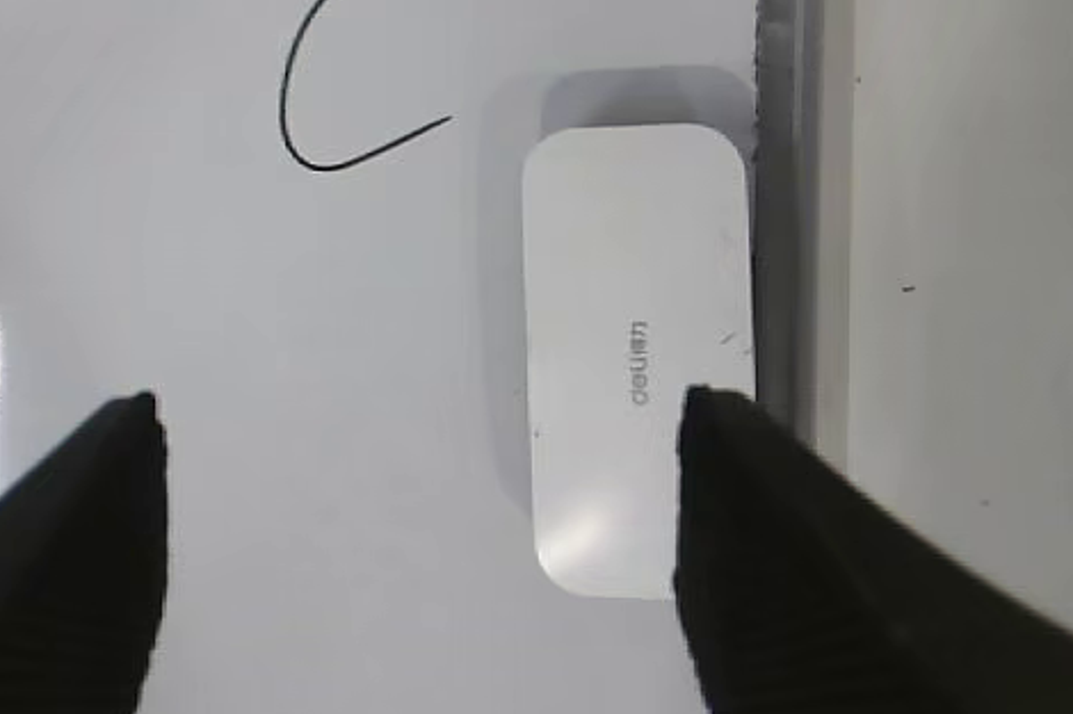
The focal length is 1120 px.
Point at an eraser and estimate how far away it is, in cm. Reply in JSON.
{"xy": [633, 359], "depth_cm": 32.9}
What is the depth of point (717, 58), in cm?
32.4
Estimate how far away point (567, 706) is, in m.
0.341
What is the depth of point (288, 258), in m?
0.352
